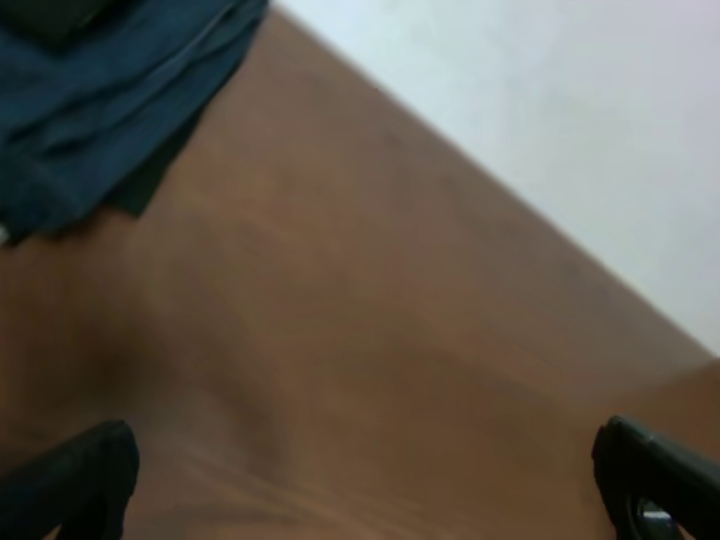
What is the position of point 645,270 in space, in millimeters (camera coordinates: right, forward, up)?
(503, 844, -1)

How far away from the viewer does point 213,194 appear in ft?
1.208

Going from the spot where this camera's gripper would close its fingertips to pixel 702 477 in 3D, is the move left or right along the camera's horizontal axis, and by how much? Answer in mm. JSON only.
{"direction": "right", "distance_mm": 50}

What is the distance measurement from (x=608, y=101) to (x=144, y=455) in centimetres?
66.2

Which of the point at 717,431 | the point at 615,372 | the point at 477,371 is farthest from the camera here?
the point at 717,431

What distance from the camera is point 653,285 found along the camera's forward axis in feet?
2.855

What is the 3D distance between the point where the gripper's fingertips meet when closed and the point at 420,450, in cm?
29.3

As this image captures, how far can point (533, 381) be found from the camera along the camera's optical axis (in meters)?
0.510

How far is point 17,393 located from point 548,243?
673 millimetres

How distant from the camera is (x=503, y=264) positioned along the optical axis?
1.973 feet

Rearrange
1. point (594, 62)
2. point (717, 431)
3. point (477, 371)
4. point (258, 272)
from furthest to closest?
point (717, 431)
point (594, 62)
point (477, 371)
point (258, 272)

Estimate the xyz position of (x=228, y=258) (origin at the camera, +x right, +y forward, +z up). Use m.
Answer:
(-0.093, 0.347, 0.008)

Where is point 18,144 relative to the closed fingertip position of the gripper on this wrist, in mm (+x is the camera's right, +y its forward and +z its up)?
(-151, 120, 89)

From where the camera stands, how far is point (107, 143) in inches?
9.83

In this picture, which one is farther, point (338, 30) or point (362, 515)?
point (338, 30)

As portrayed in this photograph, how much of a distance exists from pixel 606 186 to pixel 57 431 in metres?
0.745

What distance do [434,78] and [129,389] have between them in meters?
0.534

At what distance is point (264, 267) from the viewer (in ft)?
1.190

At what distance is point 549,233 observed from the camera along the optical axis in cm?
74.6

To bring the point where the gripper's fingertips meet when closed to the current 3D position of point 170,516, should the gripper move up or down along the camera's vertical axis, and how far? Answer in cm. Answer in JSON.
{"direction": "down", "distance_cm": 8.9}

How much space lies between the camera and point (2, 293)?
0.248m

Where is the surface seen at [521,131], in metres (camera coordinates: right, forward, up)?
(0.225, 0.675, 0.194)

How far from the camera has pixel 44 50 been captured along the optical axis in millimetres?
228

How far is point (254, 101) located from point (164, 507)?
0.348 metres

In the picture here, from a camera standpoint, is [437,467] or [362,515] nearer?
[362,515]

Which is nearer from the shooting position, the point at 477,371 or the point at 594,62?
the point at 477,371

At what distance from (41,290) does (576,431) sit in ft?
1.642
